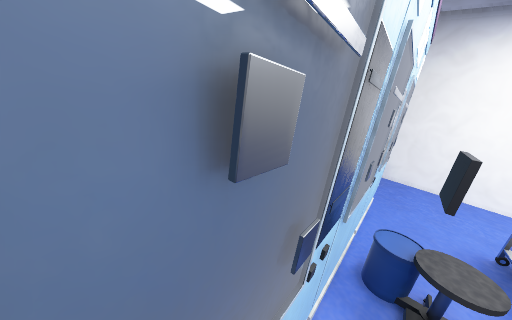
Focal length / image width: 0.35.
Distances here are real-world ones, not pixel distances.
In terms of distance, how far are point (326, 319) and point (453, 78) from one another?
14.801 ft

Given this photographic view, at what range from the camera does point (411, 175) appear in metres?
4.108

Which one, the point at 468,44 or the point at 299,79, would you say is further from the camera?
the point at 468,44

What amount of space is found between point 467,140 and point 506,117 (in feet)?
1.814

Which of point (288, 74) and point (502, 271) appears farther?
point (502, 271)

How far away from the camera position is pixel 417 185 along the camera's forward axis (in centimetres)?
407.3

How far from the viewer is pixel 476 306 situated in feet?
3.472

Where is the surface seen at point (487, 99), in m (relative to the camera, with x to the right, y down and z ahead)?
(3.886, -1.015, 3.300)

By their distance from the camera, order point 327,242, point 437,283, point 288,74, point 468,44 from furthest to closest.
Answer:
point 468,44
point 437,283
point 327,242
point 288,74

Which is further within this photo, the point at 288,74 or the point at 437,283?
the point at 437,283

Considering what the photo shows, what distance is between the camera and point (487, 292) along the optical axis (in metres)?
1.148

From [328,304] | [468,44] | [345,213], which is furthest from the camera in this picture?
[468,44]

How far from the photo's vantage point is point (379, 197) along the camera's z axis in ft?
11.144

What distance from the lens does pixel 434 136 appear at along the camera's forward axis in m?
3.786

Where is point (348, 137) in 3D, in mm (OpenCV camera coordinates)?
(237, -58, 504)

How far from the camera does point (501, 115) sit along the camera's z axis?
323.6 cm

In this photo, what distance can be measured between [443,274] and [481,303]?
7.20 inches

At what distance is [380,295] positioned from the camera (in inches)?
60.68

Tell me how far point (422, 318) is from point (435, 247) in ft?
4.276

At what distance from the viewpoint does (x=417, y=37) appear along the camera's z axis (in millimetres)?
1167

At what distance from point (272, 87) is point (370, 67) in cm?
42.3

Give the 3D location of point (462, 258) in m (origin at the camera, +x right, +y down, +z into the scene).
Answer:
(2.265, 1.080, 2.157)

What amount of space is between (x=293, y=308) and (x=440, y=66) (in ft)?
15.947
